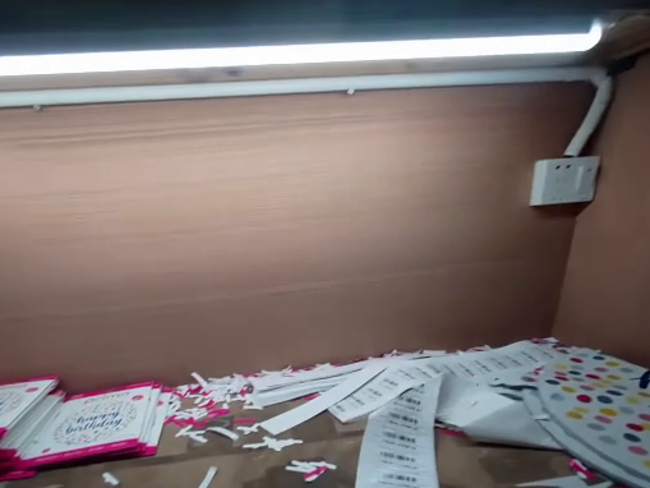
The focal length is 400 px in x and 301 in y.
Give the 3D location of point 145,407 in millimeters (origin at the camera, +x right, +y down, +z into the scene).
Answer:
(-265, 317, 516)

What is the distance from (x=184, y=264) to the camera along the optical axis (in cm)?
62.6

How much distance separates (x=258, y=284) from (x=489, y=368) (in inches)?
16.85

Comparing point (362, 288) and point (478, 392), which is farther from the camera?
point (362, 288)

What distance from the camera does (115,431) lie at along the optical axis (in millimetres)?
452

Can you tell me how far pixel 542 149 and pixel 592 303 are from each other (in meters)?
0.354

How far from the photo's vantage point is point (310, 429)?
0.486 meters

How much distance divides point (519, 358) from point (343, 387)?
33.3cm

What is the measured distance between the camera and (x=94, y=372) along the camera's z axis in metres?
0.583

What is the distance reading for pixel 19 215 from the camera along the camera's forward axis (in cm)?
57.0

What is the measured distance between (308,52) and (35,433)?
2.443 ft

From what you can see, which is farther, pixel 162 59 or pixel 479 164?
pixel 479 164

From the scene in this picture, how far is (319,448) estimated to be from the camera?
1.446 ft

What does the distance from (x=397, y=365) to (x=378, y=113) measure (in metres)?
0.501

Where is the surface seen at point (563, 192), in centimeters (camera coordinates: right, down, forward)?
(37.4, -9.8, 73.9)

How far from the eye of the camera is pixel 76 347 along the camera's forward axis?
57.8cm

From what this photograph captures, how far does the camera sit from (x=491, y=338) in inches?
31.57

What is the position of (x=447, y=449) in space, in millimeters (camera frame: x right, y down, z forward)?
(148, 319, 438)

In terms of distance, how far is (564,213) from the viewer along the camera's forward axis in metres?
0.792

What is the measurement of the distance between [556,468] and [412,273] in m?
0.425

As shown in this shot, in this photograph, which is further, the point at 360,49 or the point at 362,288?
the point at 362,288
